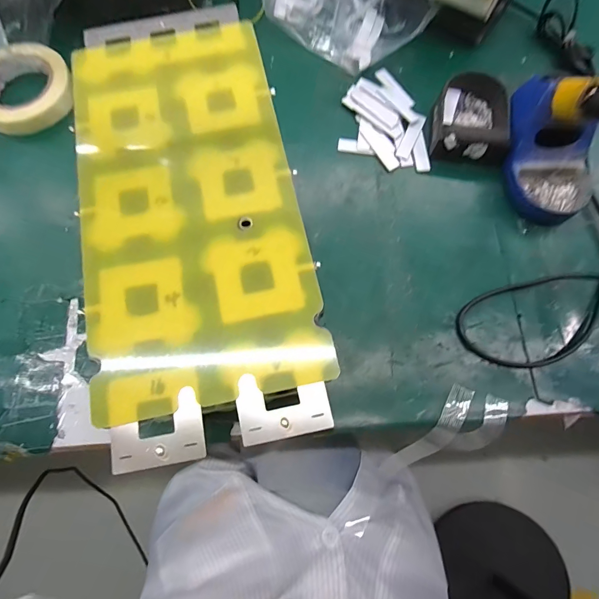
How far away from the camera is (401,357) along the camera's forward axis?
335mm

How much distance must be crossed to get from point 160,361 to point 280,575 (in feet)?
0.995

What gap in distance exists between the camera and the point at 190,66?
0.263m

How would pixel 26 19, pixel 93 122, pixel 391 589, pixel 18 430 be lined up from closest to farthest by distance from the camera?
pixel 93 122, pixel 18 430, pixel 391 589, pixel 26 19

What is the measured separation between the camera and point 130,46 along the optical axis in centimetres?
26.9

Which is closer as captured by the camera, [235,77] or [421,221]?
[235,77]

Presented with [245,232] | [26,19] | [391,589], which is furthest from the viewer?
[26,19]

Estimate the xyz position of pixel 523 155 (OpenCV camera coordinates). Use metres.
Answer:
(0.233, -0.149, 0.381)

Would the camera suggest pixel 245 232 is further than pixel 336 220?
No

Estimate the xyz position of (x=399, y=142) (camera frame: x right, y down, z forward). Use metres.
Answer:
(0.114, -0.179, 0.413)

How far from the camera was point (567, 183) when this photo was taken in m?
0.395

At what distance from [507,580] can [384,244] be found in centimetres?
99.8

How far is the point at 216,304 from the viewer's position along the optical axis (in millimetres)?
202

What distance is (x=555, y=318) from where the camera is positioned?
35.1 cm

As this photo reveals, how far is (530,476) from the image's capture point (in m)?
0.994

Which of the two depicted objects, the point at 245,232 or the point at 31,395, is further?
the point at 31,395

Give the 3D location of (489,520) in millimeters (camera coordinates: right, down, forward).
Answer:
(508, 598, 906)

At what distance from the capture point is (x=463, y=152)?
39.7cm

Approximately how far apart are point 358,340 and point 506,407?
5.77 inches

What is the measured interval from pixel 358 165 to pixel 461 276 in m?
0.170

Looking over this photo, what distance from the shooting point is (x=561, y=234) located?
38.4 cm

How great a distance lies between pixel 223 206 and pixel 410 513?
430 mm

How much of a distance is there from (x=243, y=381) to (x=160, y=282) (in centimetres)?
8.0
